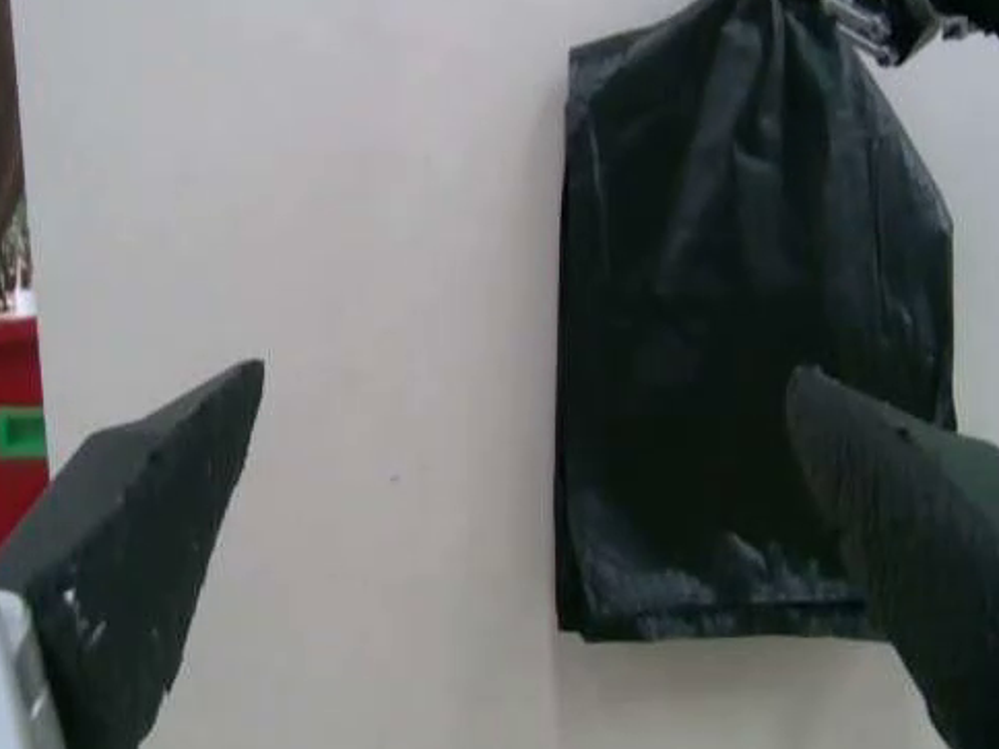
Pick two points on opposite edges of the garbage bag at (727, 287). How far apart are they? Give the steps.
Physical span ~ 29.6 cm
Opposite edges: (562, 287), (950, 287)
Apparent span = 950 - 562 = 388 px
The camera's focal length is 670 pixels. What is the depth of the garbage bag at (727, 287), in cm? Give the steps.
Distance from the camera = focal length * physical span / apparent span = 670 * 29.6 / 388 = 51.1 cm
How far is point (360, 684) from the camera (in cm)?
56.6
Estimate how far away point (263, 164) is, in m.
0.52
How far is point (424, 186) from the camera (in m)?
0.52
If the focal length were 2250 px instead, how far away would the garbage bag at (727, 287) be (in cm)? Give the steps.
Distance from the camera = focal length * physical span / apparent span = 2250 * 29.6 / 388 = 171.6 cm
